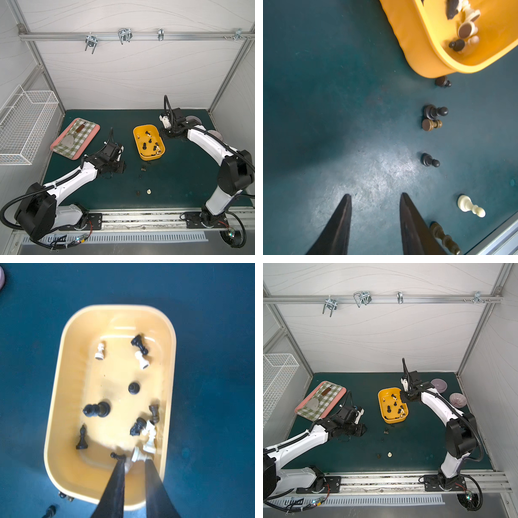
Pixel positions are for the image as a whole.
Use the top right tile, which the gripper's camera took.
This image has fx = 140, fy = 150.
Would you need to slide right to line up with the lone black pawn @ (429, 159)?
Yes
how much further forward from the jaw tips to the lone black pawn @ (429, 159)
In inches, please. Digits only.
3.5
